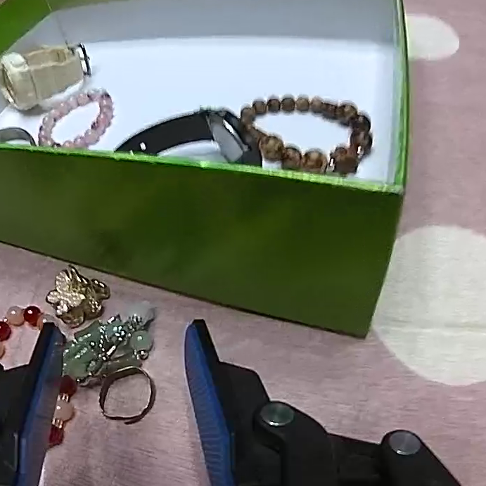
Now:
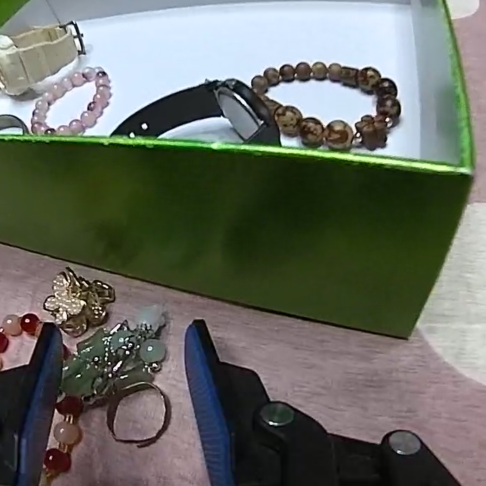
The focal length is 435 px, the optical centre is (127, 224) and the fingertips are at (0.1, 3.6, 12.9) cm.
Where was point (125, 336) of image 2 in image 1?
[118, 326]
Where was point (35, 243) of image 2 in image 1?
[39, 245]
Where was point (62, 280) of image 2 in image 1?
[64, 277]
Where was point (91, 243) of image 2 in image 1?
[91, 247]
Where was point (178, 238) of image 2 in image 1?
[170, 245]
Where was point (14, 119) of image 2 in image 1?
[22, 132]
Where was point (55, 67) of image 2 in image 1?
[63, 86]
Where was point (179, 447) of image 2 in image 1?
[161, 424]
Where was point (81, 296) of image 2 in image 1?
[81, 291]
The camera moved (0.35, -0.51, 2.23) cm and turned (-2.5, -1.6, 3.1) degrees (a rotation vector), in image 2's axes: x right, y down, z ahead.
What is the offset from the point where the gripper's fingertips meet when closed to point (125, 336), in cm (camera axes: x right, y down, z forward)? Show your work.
Match in image 1: (118, 326)
Lens distortion: small
Without the rotation = (118, 326) rotated by (2.5, 1.6, -3.1) degrees = (135, 306)
Parallax in y = 306 - 336 = -30 px
Pixels from centre = 306 - 224 = 82 px
Depth = (focal length × move down - pixels from centre × move ahead) / parallax = (435 × (-0.51) - 82 × 2.23) / (-30) = (-221.85 - 182.86) / (-30) = -404.71 / (-30) = 13.5 cm
Right of the camera = (x - centre x) × depth / focal length = (125 - 127) × 13.5 / 435 = -0.1 cm
Down from the camera = (y - centre y) × depth / focal length = (336 - 224) × 13.5 / 435 = 3.5 cm
From the fingertips = (right, down, depth) - fingertips = (-0.1, 3.5, 13.5) - (0.1, 3.6, 12.9) = (-0.2, -0.1, 0.6) cm
Between the fingers? maybe
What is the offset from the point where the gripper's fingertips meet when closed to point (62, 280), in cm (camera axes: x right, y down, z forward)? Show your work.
Match in image 1: (64, 277)
Lens distortion: small
Without the rotation = (64, 277) rotated by (2.5, 1.6, -3.1) degrees = (79, 261)
Parallax in y = 261 - 280 = -19 px
Pixels from centre = 261 - 224 = 37 px
Depth = (focal length × move down - pixels from centre × move ahead) / parallax = (435 × (-0.51) - 37 × 2.23) / (-19) = (-221.85 - 82.51) / (-19) = -304.36 / (-19) = 16.0 cm
Right of the camera = (x - centre x) × depth / focal length = (62 - 127) × 16.0 / 435 = -2.4 cm
Down from the camera = (y - centre y) × depth / focal length = (280 - 224) × 16.0 / 435 = 2.1 cm
From the fingertips = (right, down, depth) - fingertips = (-2.4, 2.1, 16.0) - (0.1, 3.6, 12.9) = (-2.5, -1.5, 3.1) cm
Between the fingers? no
